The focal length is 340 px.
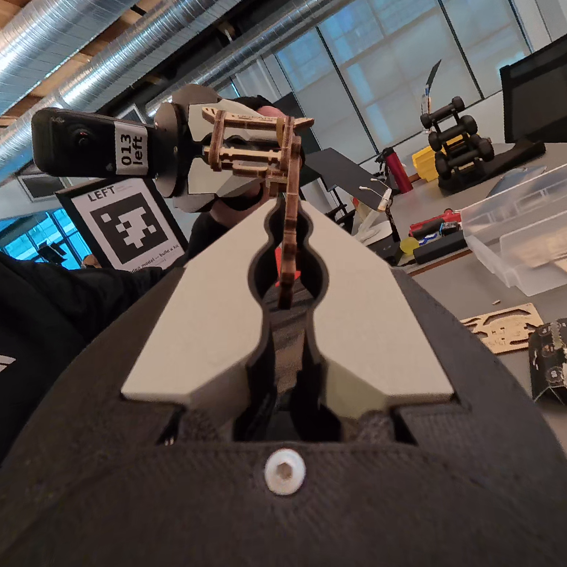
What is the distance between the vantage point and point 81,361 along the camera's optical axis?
7.3 cm

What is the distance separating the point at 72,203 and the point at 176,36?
3.181m

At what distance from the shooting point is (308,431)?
47.0cm

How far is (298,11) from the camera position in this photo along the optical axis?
3733 mm

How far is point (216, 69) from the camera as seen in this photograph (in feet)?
13.854

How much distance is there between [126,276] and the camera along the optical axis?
0.504 meters

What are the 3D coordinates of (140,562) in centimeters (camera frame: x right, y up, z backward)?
(-1.7, -3.2, -4.7)

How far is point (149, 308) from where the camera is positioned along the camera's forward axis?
84 mm

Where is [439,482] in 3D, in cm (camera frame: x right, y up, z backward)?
(2.2, -2.7, -5.3)

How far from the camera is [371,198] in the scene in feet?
3.456

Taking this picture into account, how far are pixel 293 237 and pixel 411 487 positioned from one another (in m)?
0.084

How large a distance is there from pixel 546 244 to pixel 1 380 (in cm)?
63.6

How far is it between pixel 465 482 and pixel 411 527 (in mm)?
10

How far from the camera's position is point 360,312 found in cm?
8.2

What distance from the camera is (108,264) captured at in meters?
0.857

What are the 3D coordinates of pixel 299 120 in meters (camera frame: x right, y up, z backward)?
(0.008, 0.081, -0.157)
